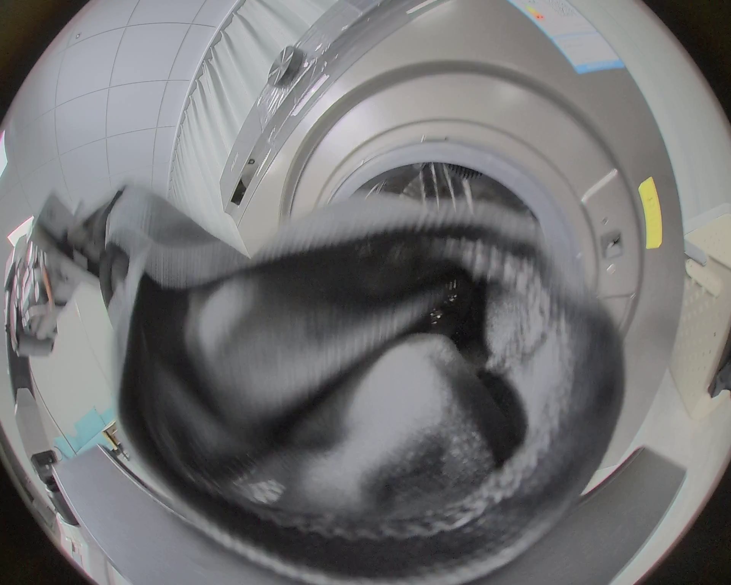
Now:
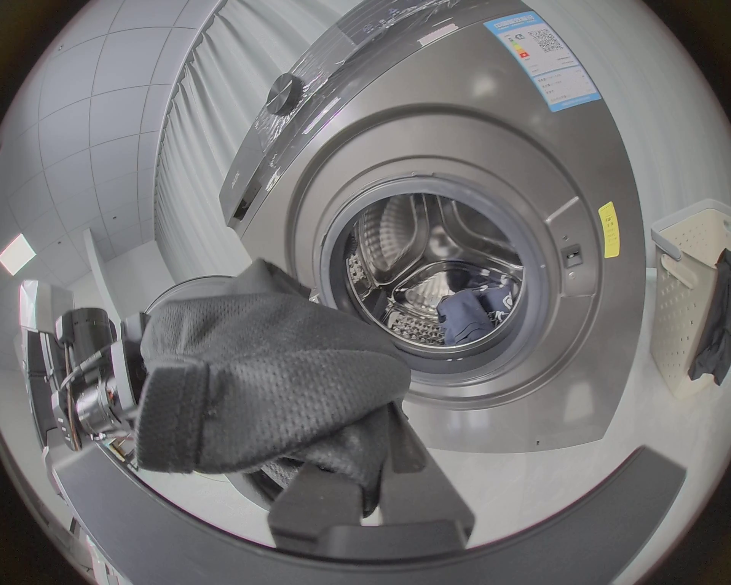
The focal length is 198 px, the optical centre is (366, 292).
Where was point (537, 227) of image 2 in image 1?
[572, 206]
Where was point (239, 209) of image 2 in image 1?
[237, 193]
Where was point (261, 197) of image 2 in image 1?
[258, 177]
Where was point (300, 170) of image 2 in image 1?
[298, 143]
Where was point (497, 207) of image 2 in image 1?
[525, 177]
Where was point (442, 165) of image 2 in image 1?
[458, 129]
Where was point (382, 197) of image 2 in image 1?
[387, 169]
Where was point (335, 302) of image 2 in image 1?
hidden
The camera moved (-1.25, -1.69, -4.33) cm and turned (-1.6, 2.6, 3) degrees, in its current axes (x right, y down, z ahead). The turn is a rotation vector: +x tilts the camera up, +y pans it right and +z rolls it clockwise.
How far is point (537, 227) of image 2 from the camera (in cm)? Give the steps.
In image 1: (572, 206)
Lens distortion: too large to triangulate
Estimated depth ≈ 15.2 cm
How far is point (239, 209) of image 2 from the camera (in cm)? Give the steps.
In image 1: (237, 193)
Lens distortion: too large to triangulate
Estimated depth ≈ 32.2 cm
